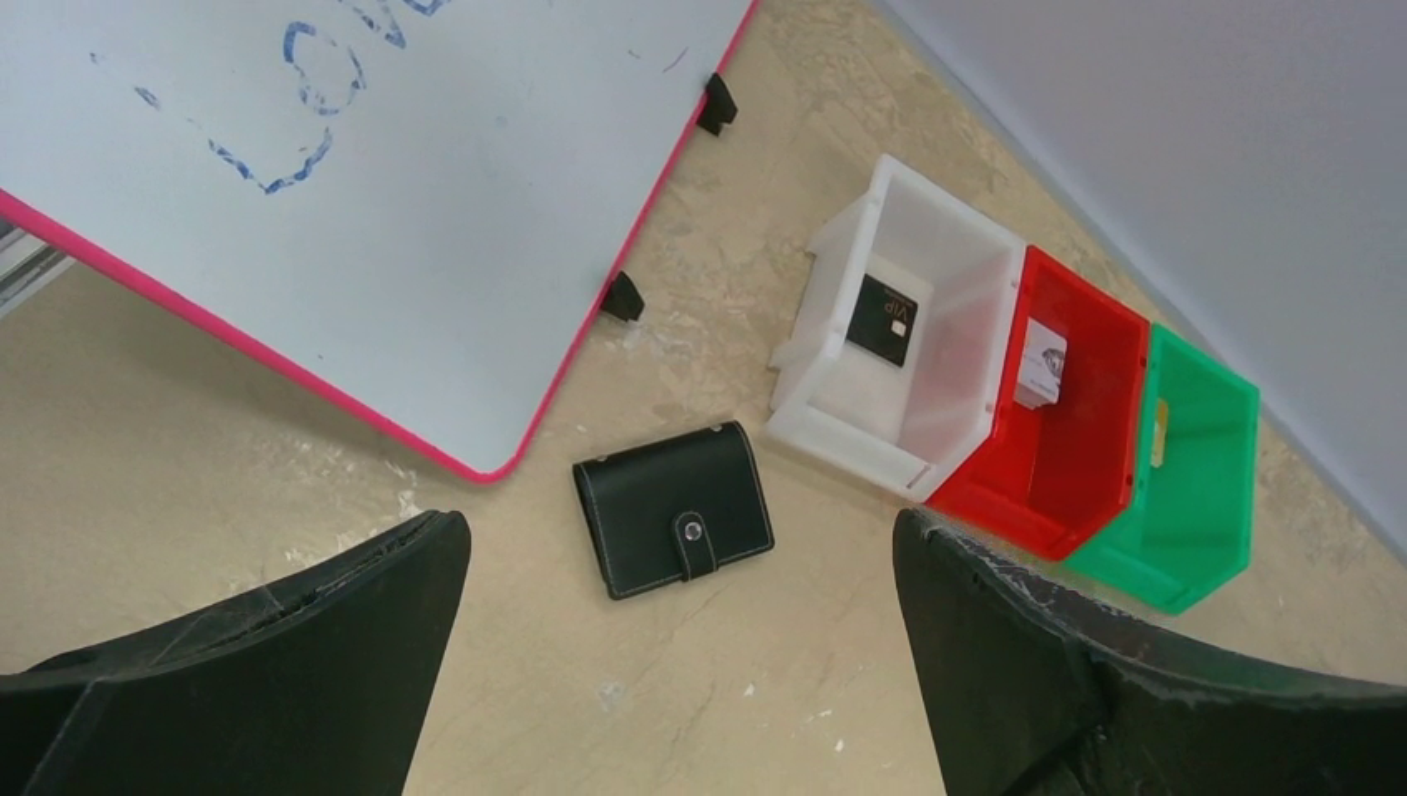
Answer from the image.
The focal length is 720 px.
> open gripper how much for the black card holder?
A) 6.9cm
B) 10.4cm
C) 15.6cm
B) 10.4cm
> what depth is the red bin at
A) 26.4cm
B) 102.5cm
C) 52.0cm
C) 52.0cm
